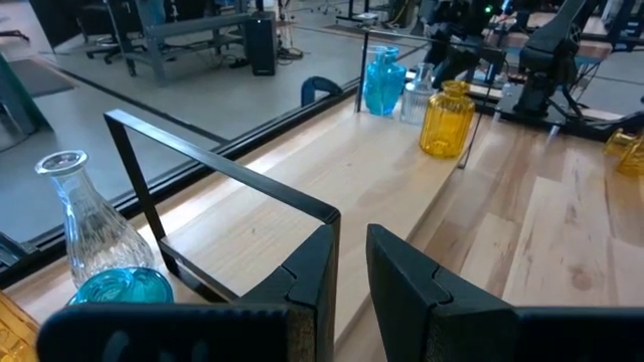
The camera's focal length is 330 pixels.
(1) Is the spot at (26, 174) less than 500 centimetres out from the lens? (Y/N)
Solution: Y
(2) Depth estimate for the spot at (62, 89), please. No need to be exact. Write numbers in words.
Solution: Three hundred eighteen centimetres
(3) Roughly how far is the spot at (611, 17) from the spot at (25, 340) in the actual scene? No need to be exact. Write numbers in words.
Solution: Two hundred twenty-four centimetres
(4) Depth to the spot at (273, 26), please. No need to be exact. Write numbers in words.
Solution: Three hundred forty centimetres
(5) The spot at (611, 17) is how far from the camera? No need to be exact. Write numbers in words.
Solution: One hundred fifty-three centimetres
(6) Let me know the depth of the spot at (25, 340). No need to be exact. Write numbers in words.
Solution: Twenty-five centimetres
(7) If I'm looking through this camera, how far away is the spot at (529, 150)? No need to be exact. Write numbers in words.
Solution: Fifty-eight centimetres
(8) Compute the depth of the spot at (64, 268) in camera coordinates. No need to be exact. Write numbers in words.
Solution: Thirty-four centimetres
